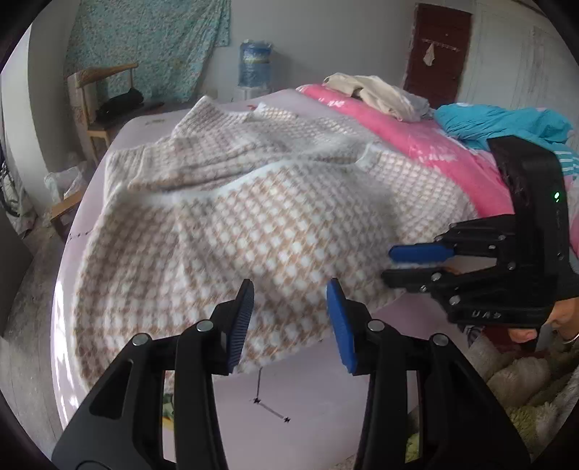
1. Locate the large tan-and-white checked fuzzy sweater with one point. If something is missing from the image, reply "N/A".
(253,217)
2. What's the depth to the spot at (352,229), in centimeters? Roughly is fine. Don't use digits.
eighteen centimetres
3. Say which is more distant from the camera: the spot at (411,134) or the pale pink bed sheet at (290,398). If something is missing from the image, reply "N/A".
the spot at (411,134)
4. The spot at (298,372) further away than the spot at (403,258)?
no
